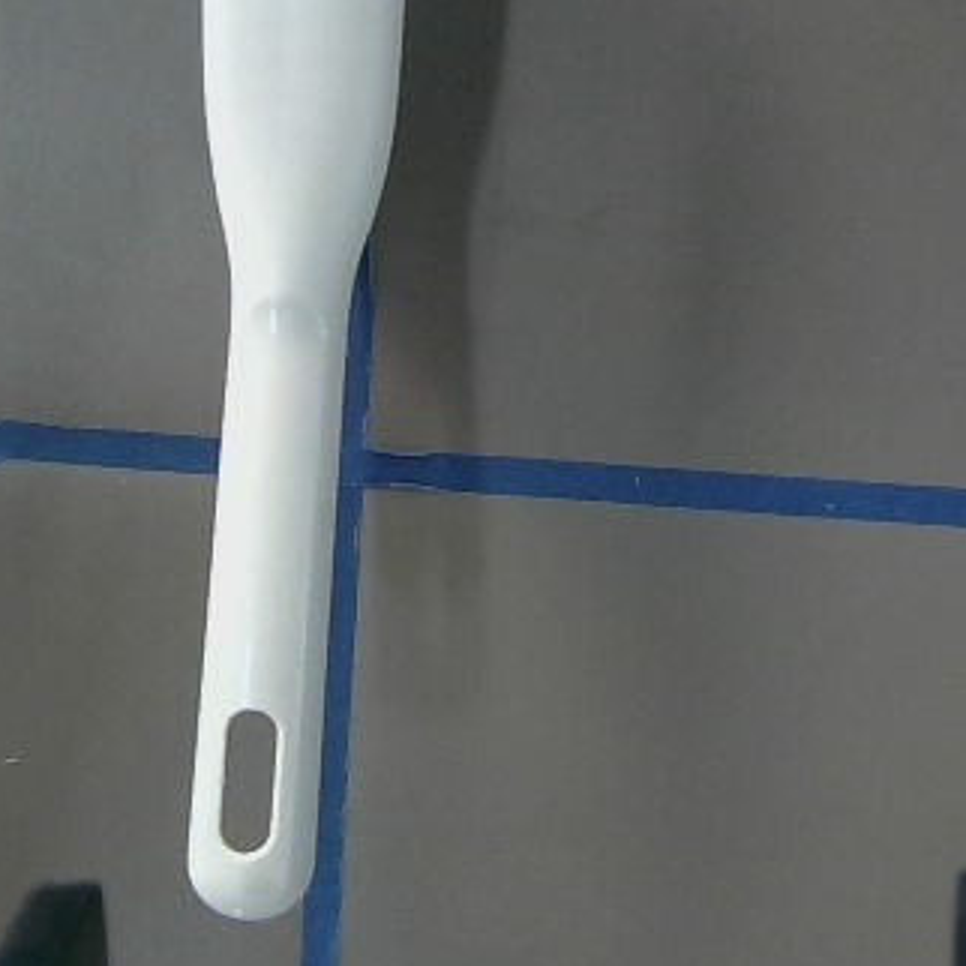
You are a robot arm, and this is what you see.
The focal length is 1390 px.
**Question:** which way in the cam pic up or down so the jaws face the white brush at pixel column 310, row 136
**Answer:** For the fingers to point right at the white brush at pixel column 310, row 136, the wrist-cam view says move up.

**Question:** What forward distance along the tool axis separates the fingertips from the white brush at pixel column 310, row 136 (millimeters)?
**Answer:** The approach-axis offset between the TCP and the white brush at pixel column 310, row 136 is 112 mm.

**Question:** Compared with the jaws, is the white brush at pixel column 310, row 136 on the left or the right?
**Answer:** The lateral correction needed for the white brush at pixel column 310, row 136 is to the left.

